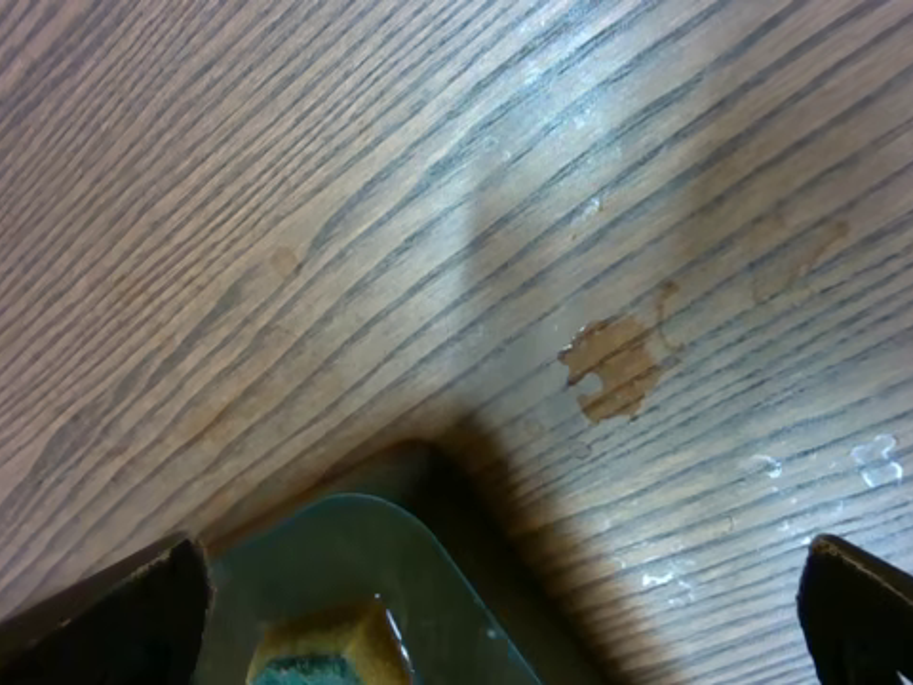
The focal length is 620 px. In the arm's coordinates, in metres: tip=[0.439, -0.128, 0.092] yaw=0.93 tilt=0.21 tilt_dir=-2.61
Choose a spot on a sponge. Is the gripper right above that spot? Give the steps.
Sponge: at (322, 645)
Where the gripper would land: (565, 348)
Error right in the image ≈ -0.079 m
Error up in the image ≈ -0.109 m
Image right, in the arm's axes = (cos(yaw), sin(yaw)) = (cos(0.93), sin(0.93)) = (0.598, 0.802)
Image up, in the arm's axes = (-sin(yaw), cos(yaw)) = (-0.802, 0.598)
Move = error right × image right + error up × image up = -0.079 × (0.598, 0.802) + (-0.109) × (-0.802, 0.598) = (0.040, -0.129) m
New position = tip + move = (0.439, -0.128) + (0.040, -0.129) = (0.479, -0.257) m
Distance to move = √(0.040² + (-0.129)²) = 0.135 m
Lined up (within 0.02 m)? 0.135 ≥ 0.02, so no
